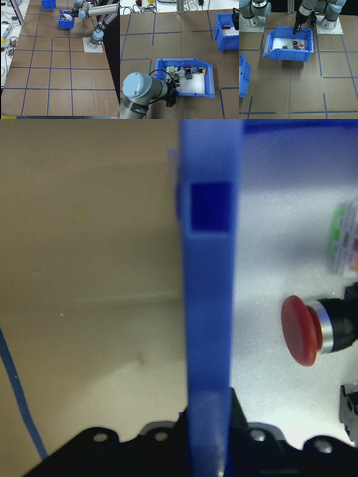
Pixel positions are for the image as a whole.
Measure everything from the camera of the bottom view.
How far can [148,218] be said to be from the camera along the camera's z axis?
260 millimetres

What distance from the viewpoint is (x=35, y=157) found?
9.37 inches

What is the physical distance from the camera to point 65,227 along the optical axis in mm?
262

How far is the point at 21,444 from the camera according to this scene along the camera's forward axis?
0.367m

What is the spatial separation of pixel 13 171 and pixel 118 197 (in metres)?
0.074

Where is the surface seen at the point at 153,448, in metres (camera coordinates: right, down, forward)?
(-0.008, 0.046, 0.105)

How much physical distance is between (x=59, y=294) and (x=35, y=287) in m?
0.020

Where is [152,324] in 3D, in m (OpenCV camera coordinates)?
(-0.023, 0.023, 0.303)

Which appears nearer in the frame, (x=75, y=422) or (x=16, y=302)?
(x=16, y=302)

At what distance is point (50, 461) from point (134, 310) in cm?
20.2

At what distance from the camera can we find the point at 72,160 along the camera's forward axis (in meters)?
0.240

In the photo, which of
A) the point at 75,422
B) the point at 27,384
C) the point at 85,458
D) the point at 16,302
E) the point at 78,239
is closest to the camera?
the point at 85,458

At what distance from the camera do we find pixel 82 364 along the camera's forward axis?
0.321 meters

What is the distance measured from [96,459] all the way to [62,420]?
0.278 metres

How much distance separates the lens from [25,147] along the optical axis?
0.771ft

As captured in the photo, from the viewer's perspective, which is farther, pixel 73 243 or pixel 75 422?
pixel 75 422

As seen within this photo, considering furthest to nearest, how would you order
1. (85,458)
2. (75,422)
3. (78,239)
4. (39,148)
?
1. (75,422)
2. (78,239)
3. (39,148)
4. (85,458)

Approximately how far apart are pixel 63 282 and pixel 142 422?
169 millimetres

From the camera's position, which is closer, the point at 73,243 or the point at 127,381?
the point at 73,243

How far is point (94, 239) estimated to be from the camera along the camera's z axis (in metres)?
0.266

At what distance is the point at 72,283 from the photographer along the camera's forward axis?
0.283 m

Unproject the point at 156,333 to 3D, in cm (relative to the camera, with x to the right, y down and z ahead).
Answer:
(-2.0, 3.2, 30.7)

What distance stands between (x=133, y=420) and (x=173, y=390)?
5.7 cm
